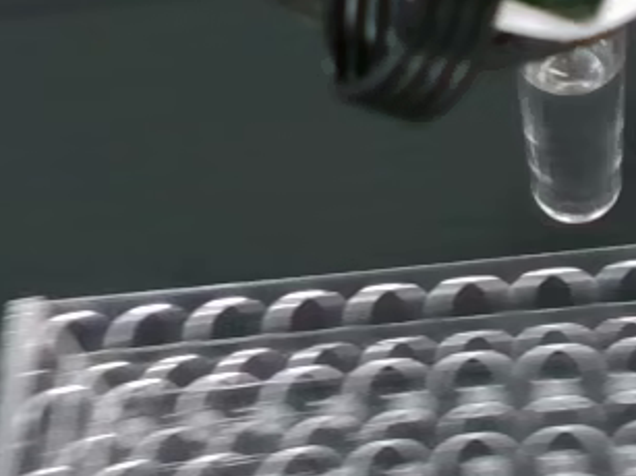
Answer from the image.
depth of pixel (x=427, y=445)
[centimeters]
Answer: roughly 41.0 centimeters
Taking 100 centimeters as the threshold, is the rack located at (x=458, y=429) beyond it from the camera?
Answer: no
